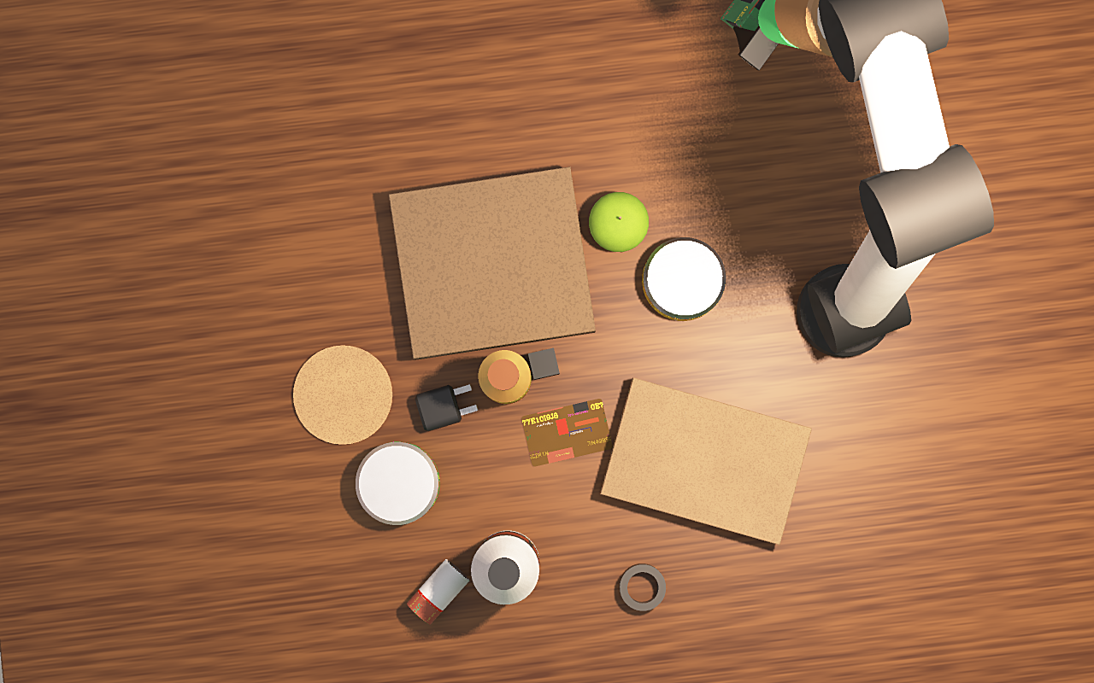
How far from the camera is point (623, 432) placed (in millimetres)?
1888

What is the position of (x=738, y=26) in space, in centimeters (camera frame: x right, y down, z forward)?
(17.7, -29.1, 170.1)

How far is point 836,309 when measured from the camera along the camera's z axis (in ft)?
5.858

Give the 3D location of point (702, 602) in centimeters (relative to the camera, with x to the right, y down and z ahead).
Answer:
(16.1, 27.0, 191.2)

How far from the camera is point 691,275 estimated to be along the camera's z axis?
1895mm

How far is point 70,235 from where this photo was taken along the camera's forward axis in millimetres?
1932

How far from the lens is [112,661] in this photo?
1.908 meters

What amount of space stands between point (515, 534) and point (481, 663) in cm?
14.8

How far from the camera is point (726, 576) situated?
6.277ft

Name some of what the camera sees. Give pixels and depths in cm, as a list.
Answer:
- battery [438,592]: 187.9 cm

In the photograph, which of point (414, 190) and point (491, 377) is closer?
point (491, 377)

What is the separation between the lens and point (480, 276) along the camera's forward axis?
1.895 meters

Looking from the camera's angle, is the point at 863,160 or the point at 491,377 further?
the point at 863,160

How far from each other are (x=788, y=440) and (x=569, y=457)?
0.226 m

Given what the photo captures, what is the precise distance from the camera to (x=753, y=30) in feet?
5.562

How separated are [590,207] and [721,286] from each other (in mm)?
163

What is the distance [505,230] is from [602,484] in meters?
0.282
